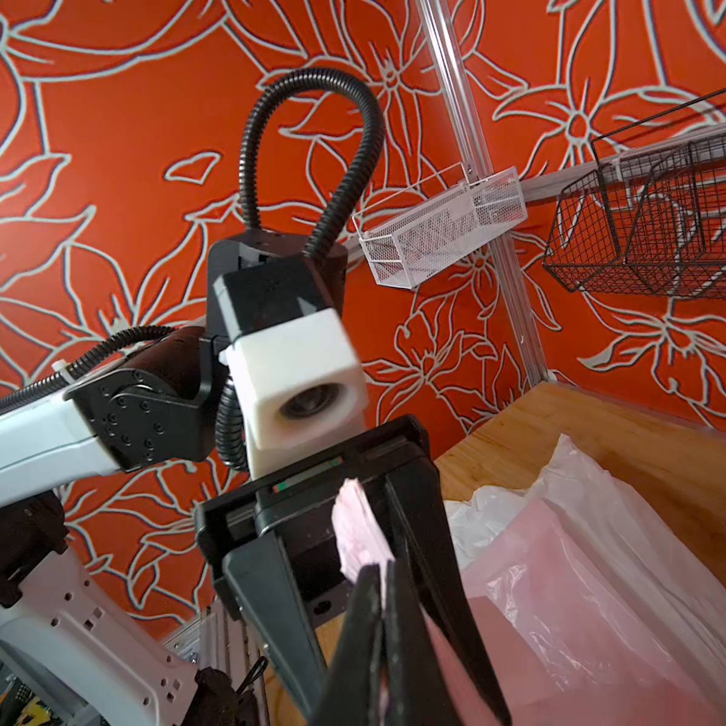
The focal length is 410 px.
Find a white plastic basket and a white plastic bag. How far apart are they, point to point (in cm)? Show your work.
White plastic basket: pixel (435, 233), depth ≈ 64.7 cm
White plastic bag: pixel (581, 540), depth ≈ 48.7 cm
Offset in the image plane ≈ 41.8 cm
Depth offset = 64.7 − 48.7 = 16.0 cm
Total distance = √(offset in the image plane² + depth offset²) = √(41.8² + 16.0²) = 44.8 cm
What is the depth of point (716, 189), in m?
0.485
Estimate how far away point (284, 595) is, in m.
0.137
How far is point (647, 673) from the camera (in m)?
0.375
